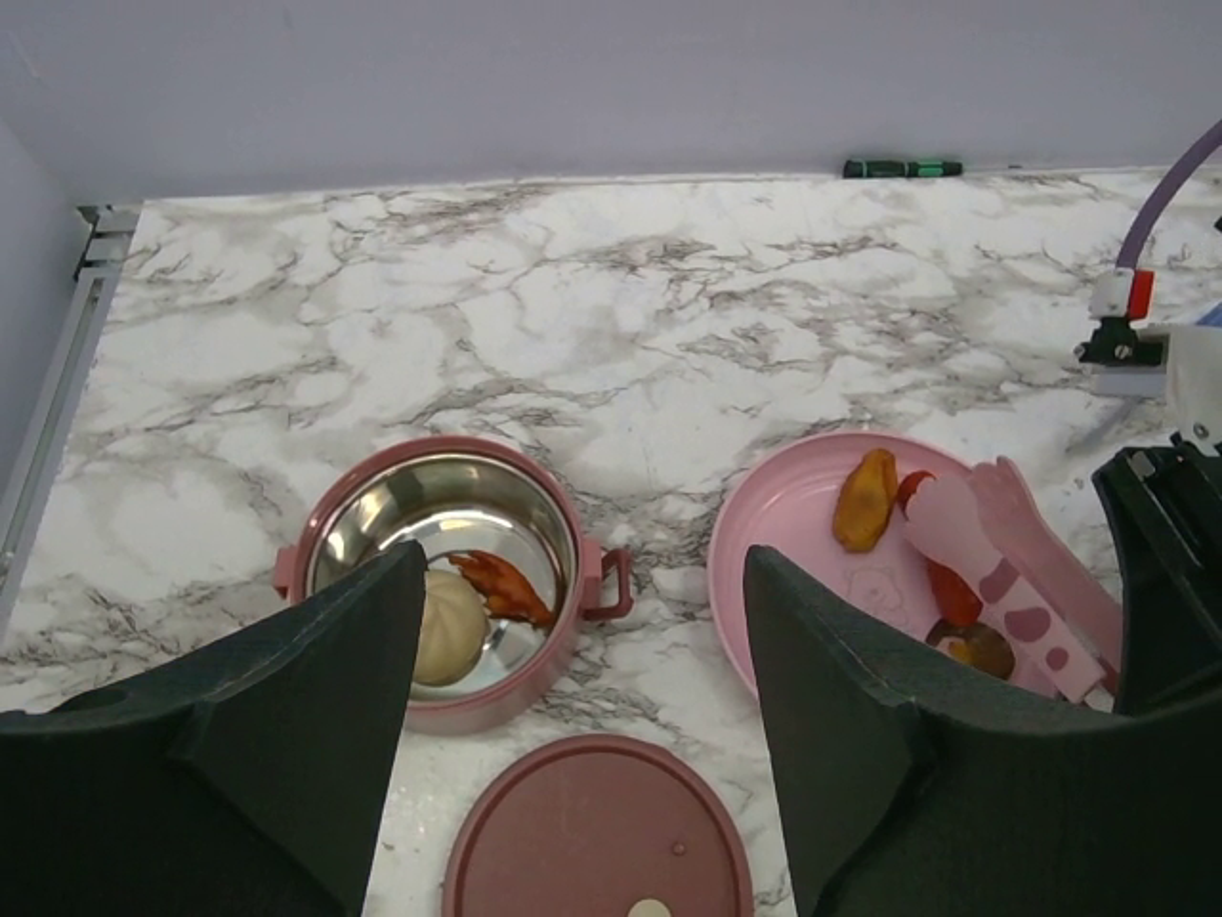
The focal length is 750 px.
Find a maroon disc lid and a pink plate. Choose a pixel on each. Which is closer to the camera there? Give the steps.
Maroon disc lid: pixel (600, 826), depth: about 36.9 cm
Pink plate: pixel (783, 505), depth: about 46.2 cm
Depths: 36.9 < 46.2
Closer: maroon disc lid
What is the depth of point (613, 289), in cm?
54.5
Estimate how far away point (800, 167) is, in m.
0.614
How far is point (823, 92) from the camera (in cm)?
56.0
